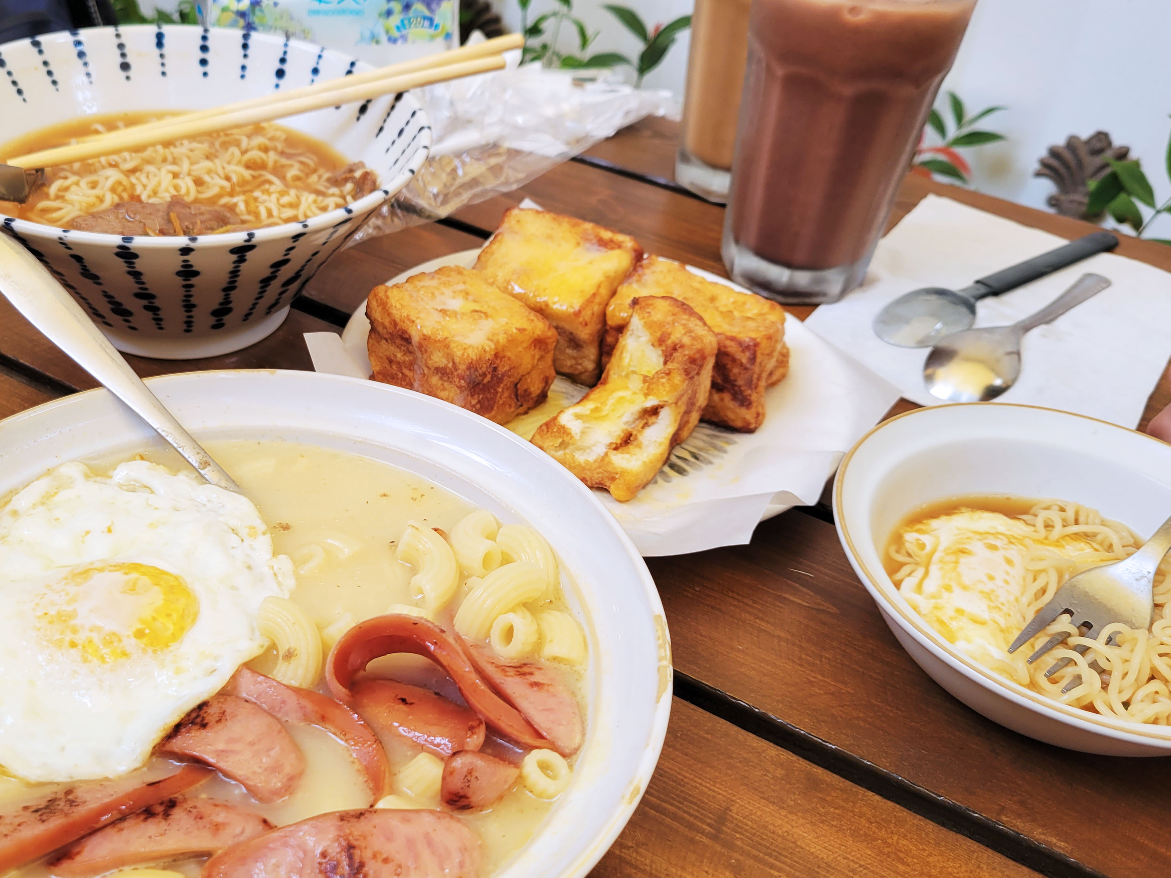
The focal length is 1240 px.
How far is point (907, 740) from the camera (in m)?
0.326
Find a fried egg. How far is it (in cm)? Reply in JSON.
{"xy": [80, 623], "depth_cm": 29.6}
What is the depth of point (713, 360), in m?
0.397
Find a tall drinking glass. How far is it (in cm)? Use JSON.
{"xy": [844, 66], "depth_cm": 44.0}
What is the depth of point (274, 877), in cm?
25.9
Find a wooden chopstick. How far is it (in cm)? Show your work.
Pixel: (286, 103)
Edge pixels: (8, 162), (520, 44)
Span in pixels = √((520 − 8)² + (162 − 44)²) = 525 px
True span ≈ 18.5 cm
Depth = focal length × true span ÷ span in pixels = 1240 × 18.5 ÷ 525 = 43.7 cm
